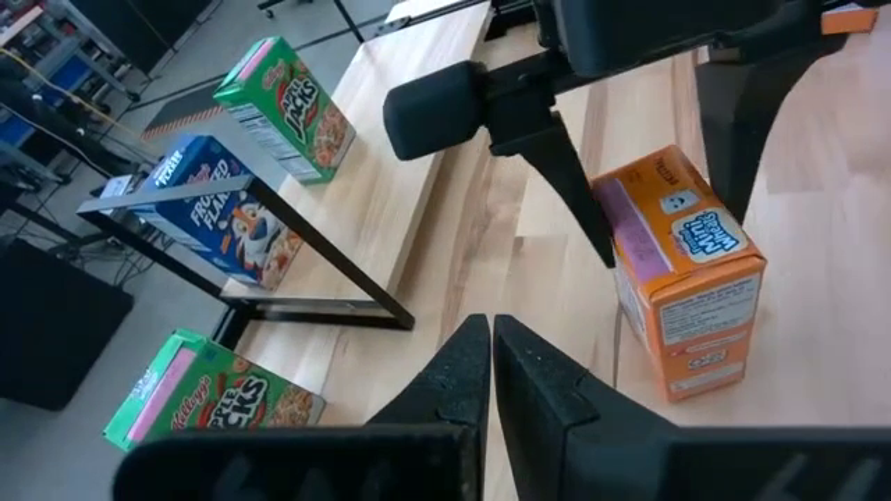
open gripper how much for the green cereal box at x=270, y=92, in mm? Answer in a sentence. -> To grasp the green cereal box at x=270, y=92, the gripper must open about 80 mm.
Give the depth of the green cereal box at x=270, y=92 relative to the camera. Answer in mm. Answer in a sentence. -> From the viewpoint of this photo, the green cereal box at x=270, y=92 is 392 mm away.
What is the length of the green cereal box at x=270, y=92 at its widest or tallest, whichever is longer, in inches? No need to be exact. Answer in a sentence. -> Measured end to end, the green cereal box at x=270, y=92 is approximately 5 in.
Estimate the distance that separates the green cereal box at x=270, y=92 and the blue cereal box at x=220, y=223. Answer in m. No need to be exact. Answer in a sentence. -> In the real scene, the green cereal box at x=270, y=92 and the blue cereal box at x=220, y=223 are separated by 0.13 m, point to point.
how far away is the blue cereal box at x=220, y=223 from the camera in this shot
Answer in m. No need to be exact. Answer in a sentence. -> Seen from the camera, the blue cereal box at x=220, y=223 lies at a depth of 0.35 m.
